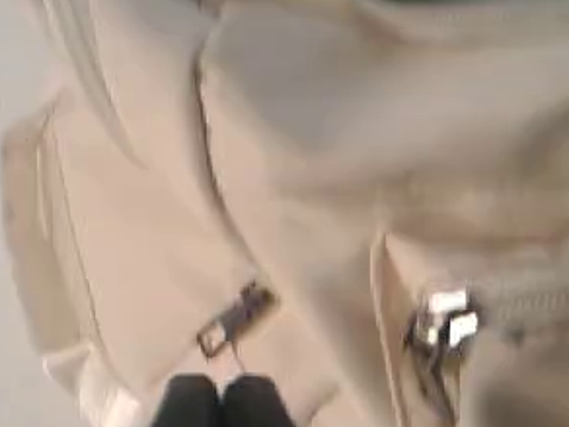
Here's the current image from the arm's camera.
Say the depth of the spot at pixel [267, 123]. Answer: Measured from the camera, the spot at pixel [267, 123] is 8.4 in away.
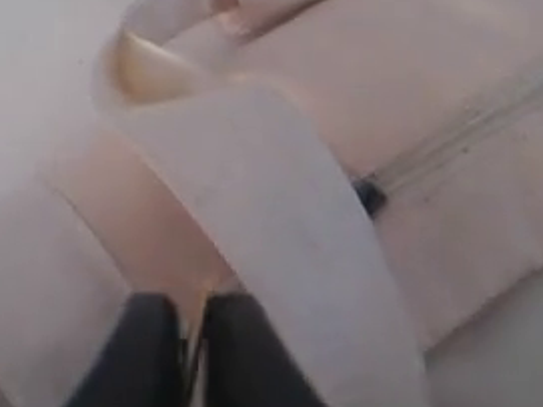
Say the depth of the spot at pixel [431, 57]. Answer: Measured from the camera, the spot at pixel [431, 57] is 10.7 in away.
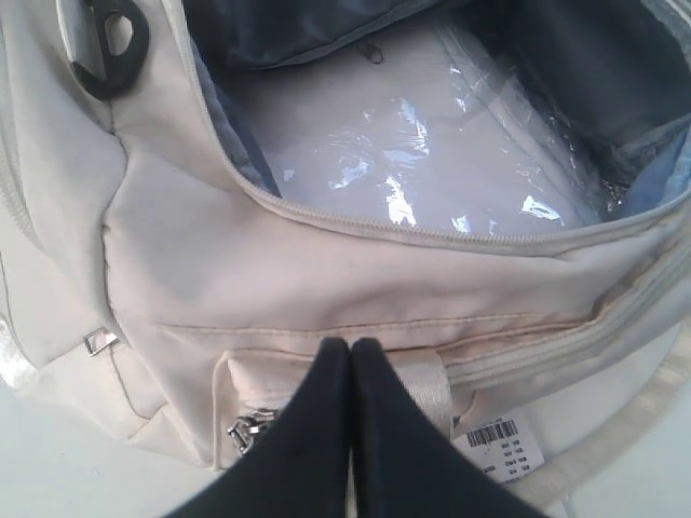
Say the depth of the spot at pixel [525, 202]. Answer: Measured from the camera, the spot at pixel [525, 202] is 14.2 in away.
